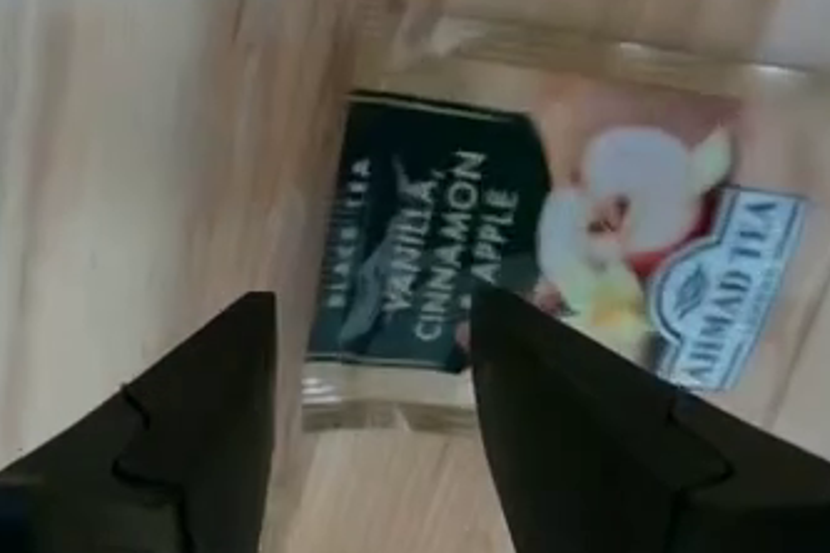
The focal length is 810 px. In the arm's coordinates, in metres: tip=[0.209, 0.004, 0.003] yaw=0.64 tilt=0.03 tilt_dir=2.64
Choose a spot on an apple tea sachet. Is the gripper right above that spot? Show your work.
Apple tea sachet: pixel (631, 180)
Spot straight below the gripper: (375, 293)
Error right in the image ~ 0.035 m
Error up in the image ~ 0.017 m
Image right, in the arm's axes = (cos(yaw), sin(yaw)) = (cos(0.64), sin(0.64)) = (0.802, 0.597)
Image up, in the arm's axes = (-sin(yaw), cos(yaw)) = (-0.597, 0.802)
Move = error right * image right + error up * image up = 0.035 * (0.802, 0.597) + 0.017 * (-0.597, 0.802) = (0.018, 0.035) m
New position = tip + move = (0.209, 0.004) + (0.018, 0.035) = (0.227, 0.039) m
Distance to move = sqrt(0.018**2 + 0.035**2) = 0.039 m
Lined up (within 0.02 m)? 0.039 >= 0.02, so no
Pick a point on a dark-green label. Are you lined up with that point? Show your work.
Dark-green label: pixel (442, 180)
Spot straight below the gripper: (375, 293)
Error right in the image ~ 0.008 m
Error up in the image ~ 0.018 m
Image right, in the arm's axes = (cos(yaw), sin(yaw)) = (cos(0.64), sin(0.64)) = (0.802, 0.597)
Image up, in the arm's axes = (-sin(yaw), cos(yaw)) = (-0.597, 0.802)
Move = error right * image right + error up * image up = 0.008 * (0.802, 0.597) + 0.018 * (-0.597, 0.802) = (-0.004, 0.019) m
New position = tip + move = (0.209, 0.004) + (-0.004, 0.019) = (0.205, 0.023) m
Distance to move = sqrt((-0.004)**2 + 0.019**2) = 0.019 m
Lined up (within 0.02 m)? 0.019 < 0.02, so yes
